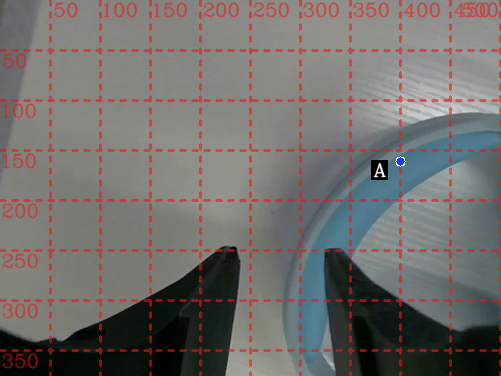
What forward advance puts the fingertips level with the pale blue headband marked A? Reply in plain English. Estimated 5.5 centimeters.
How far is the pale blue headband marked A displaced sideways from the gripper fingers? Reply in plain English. Around 5.3 centimeters to the right.
